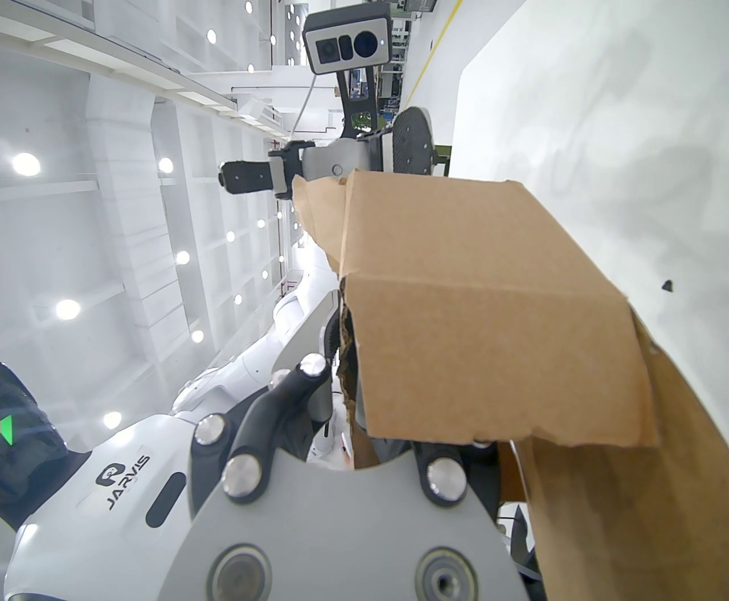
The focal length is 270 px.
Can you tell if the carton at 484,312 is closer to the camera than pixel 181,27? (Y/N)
Y.
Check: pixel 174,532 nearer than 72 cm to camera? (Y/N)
Y.
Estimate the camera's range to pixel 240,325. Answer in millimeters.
5914 mm.
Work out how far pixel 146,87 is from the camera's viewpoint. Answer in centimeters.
342.4 cm.
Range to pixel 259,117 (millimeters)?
4894 mm.
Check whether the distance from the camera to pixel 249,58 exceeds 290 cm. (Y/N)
Y.
